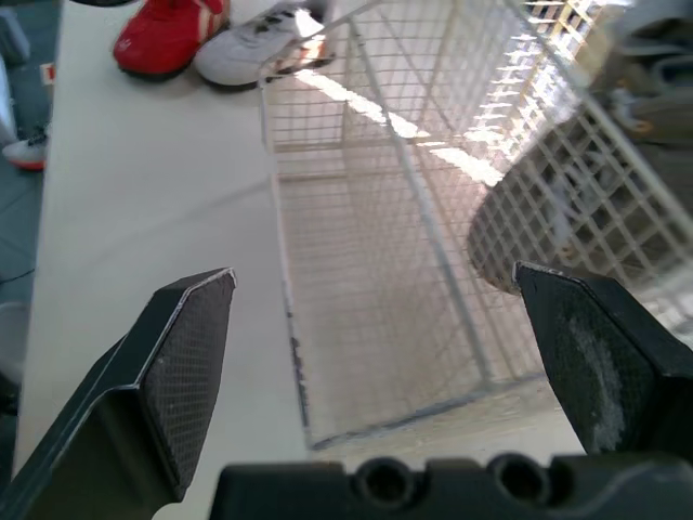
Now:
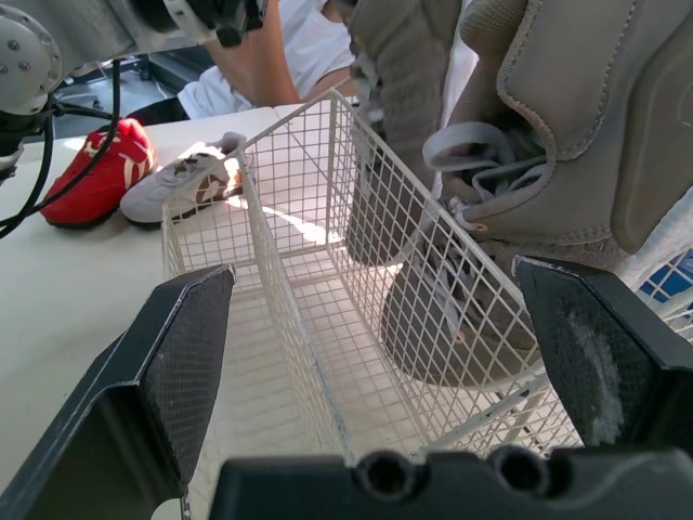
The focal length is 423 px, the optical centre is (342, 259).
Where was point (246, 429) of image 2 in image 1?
[324, 312]
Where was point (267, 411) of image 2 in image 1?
[345, 298]
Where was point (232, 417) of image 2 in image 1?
[310, 298]
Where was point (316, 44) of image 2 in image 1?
out of view
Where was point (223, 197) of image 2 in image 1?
[303, 68]
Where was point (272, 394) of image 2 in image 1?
[349, 283]
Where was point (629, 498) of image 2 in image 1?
on the gripper
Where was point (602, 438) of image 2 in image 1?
on the gripper
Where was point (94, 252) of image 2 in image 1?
[168, 110]
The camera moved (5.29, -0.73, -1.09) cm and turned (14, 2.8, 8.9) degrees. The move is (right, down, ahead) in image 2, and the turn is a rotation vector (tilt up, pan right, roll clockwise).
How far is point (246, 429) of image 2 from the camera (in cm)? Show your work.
Same point in image 1: (324, 312)
Lens distortion: small
Without the rotation = (324, 312) rotated by (-14, -2.8, -8.9) degrees = (319, 427)
Disparity in x = 319 - 246 = 73 px
Pixels from centre = 319 - 342 = -23 px
Depth = (focal length · move right - pixels from centre · move ahead) / disparity = (423 · 5.29 - (-23) · (-1.09)) / 73 = (2237.67 - 25.07) / 73 = 2212.6 / 73 = 30.3 cm
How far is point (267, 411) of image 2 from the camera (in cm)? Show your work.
Same point in image 1: (345, 298)
Lens distortion: small
Without the rotation = (345, 298) rotated by (-14, -2.8, -8.9) degrees = (339, 407)
Disparity in x = 339 - 267 = 72 px
Pixels from centre = 339 - 342 = -3 px
Depth = (focal length · move right - pixels from centre · move ahead) / disparity = (423 · 5.29 - (-3) · (-1.09)) / 72 = (2237.67 - 3.27) / 72 = 2234.4 / 72 = 31.0 cm
